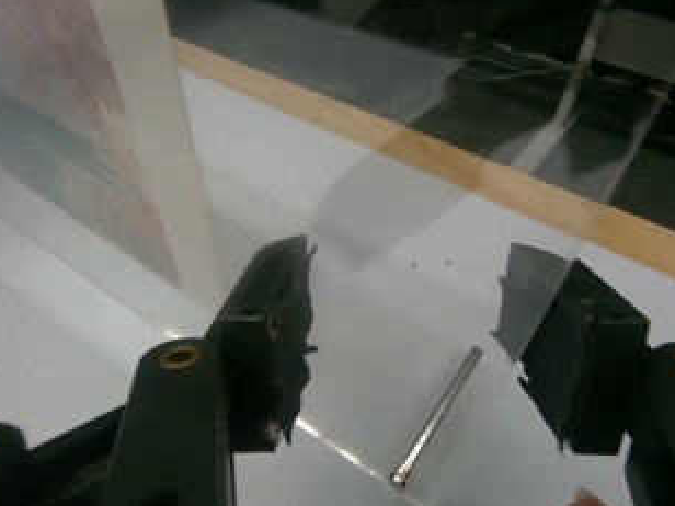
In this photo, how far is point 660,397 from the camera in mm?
61

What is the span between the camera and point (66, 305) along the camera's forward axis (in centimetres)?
23.8

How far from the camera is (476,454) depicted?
190 mm

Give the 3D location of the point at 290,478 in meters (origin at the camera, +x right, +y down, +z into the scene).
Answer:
(-0.018, 0.087, 0.183)

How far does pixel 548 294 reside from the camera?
0.268 feet

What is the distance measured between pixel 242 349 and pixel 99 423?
0.072ft

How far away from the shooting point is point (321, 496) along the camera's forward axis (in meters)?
0.179

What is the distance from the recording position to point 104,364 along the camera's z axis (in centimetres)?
21.5

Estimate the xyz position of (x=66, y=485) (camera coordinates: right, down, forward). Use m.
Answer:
(-0.035, 0.030, 0.063)

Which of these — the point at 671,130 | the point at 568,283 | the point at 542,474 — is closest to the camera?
the point at 568,283

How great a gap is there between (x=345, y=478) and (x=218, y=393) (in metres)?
0.139

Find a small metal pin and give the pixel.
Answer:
(435, 421)

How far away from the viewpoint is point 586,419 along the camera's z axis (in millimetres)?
73

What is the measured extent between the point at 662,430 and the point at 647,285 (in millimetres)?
231

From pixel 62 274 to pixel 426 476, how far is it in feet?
0.668

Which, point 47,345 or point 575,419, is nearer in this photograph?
point 575,419

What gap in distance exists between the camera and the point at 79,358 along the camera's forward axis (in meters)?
0.217

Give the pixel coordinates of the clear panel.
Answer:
(413,211)

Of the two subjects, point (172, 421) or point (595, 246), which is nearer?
point (172, 421)
